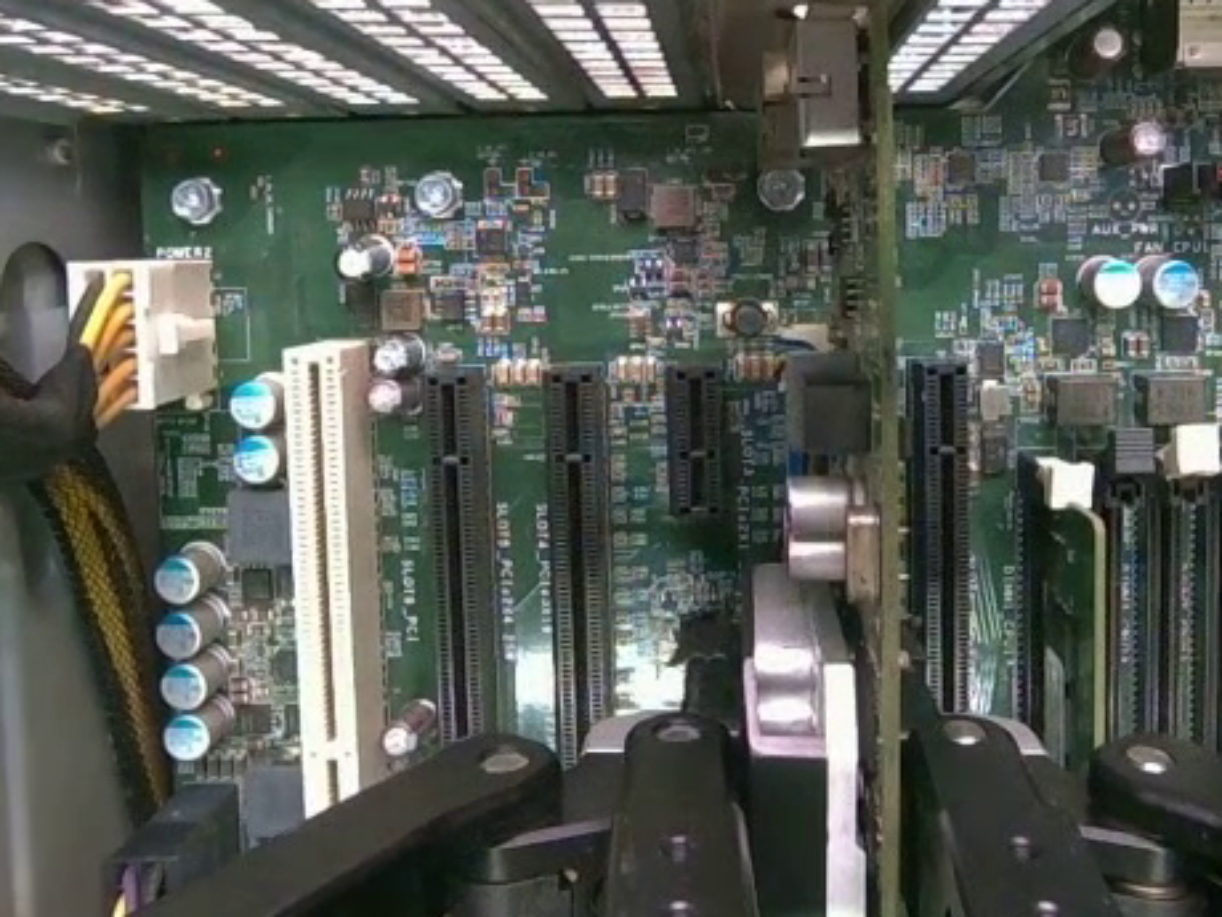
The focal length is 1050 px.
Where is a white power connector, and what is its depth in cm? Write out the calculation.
Pixel: (171, 288)
Edges: (138, 261), (146, 407)
Size in the image = √((146 - 138)² + (407 - 261)²) = 146 px
Physical size ≈ 2.2 cm
Depth = focal length · physical size / size in the image = 1050 · 2.2 / 146 = 15.8 cm
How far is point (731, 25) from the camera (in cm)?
11.1
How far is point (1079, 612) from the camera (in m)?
0.16
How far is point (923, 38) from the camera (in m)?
0.12
